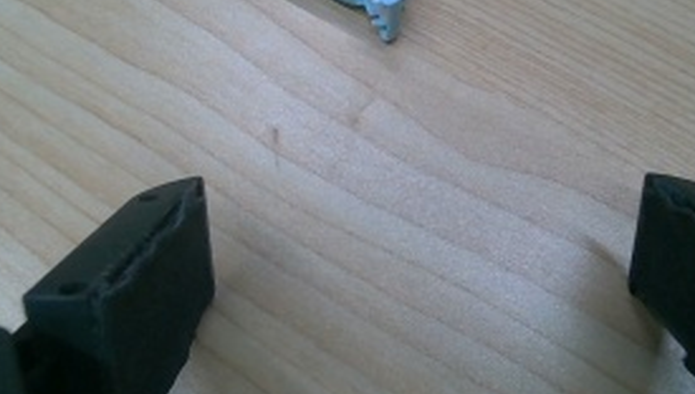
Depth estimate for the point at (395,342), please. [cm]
9.9 cm.
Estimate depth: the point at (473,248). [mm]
Roughly 106 mm from the viewpoint.
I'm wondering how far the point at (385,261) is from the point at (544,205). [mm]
It comes to 34 mm.
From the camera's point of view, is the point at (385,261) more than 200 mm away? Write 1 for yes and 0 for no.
0
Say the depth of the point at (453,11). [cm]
The depth is 13.3 cm.
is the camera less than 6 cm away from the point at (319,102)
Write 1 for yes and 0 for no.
0
